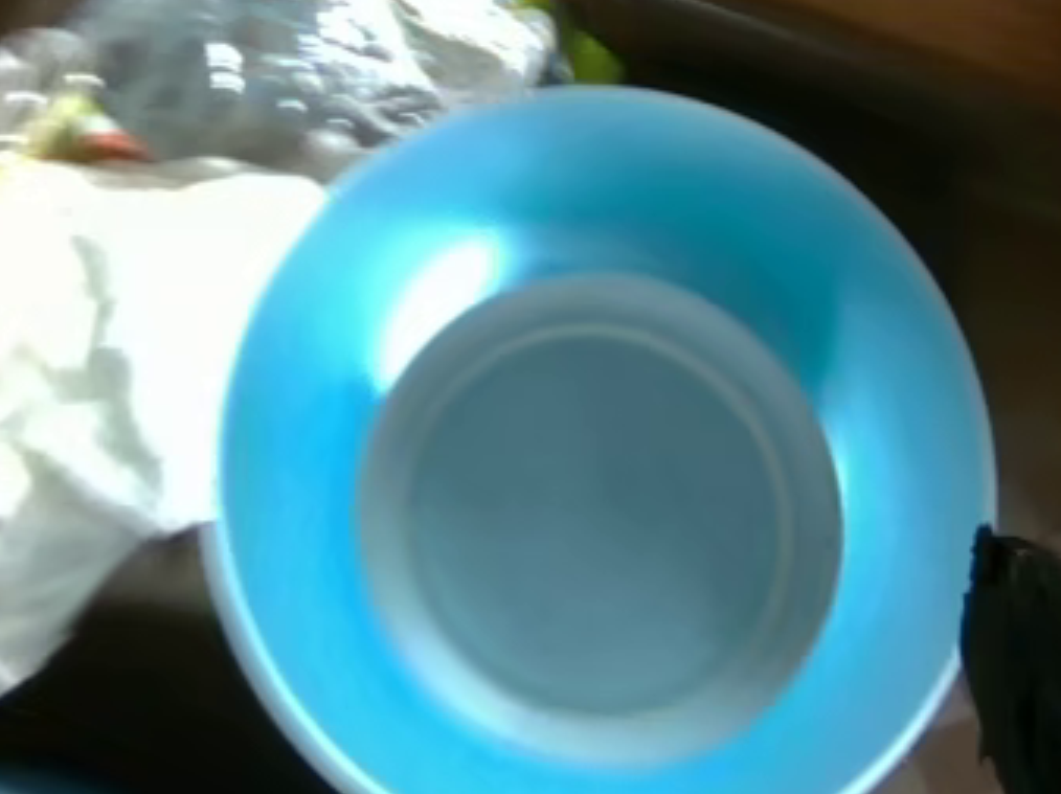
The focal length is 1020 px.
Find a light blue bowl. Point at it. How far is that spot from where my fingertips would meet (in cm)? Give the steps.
Where the fingertips would meet: at (437, 636), depth ≈ 9.5 cm
Light blue bowl: at (613, 218), depth ≈ 17.4 cm
Ahead = object depth - fingertip depth = 17.4 - 9.5 = 7.9 cm
Right of the fingertips ≈ 3.0 cm
Down from the fingertips ≈ -4.2 cm
Total distance = √(ahead² + right² + down²) = √(7.9² + 3.0² + (-4.2)²) = 9.4 cm
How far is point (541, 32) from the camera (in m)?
0.20
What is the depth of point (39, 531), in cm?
18.8
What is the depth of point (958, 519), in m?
0.15
